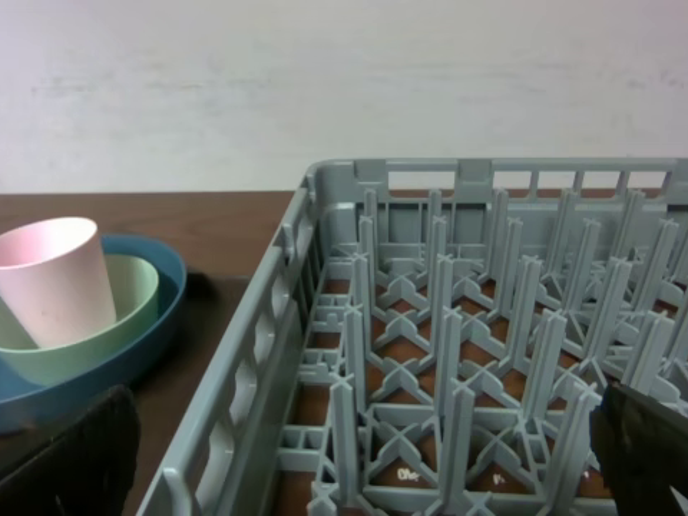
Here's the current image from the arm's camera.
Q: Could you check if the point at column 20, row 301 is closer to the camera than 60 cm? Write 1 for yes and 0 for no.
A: 1
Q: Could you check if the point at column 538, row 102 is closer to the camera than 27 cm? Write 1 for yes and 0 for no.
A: 0
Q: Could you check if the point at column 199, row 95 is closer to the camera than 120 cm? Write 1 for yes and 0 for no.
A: 1
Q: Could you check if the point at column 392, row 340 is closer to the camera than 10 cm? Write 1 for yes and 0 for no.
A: 0
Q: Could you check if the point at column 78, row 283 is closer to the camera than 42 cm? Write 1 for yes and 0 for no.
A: 1
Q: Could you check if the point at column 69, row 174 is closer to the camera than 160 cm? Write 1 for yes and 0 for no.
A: 1
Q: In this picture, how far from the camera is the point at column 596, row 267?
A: Somewhere near 38 cm.
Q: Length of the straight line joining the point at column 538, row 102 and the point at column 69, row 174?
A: Approximately 62 cm.
